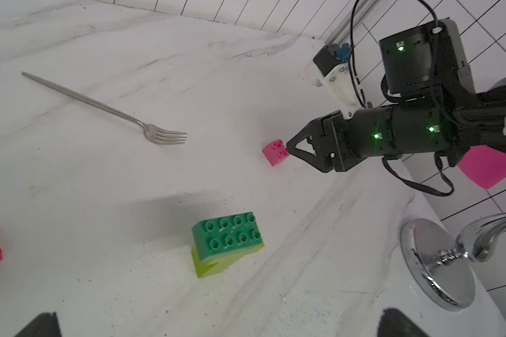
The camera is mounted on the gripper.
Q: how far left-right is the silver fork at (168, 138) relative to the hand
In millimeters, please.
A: Roughly 60 millimeters left.
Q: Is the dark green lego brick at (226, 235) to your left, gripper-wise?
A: No.
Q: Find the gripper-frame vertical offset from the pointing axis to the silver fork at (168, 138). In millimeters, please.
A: In the gripper frame, the vertical correction needed to align with the silver fork at (168, 138) is 118 millimeters down.
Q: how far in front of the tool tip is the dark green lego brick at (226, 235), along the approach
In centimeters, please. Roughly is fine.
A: It's 18 centimeters.
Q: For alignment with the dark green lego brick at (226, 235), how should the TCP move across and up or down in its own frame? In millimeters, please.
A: The gripper should go 14 millimeters right and 131 millimeters down.
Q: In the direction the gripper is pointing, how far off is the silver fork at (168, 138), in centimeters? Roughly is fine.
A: I'd say 35 centimeters.
